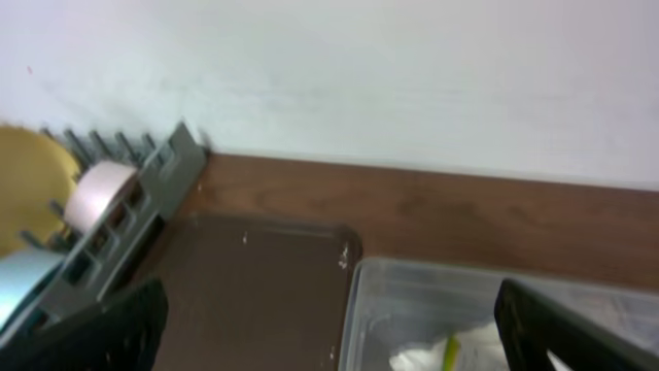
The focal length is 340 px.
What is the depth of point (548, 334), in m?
0.073
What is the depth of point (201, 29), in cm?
48.6
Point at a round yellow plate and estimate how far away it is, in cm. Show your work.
Pixel: (39, 168)
Edges: (39, 134), (39, 238)
Span in the image = 238 − 134 = 104 px
Real span ≈ 14.7 cm
Depth = focal length × real span / span in the image = 340 × 14.7 / 104 = 48.1 cm
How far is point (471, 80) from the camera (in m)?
0.459
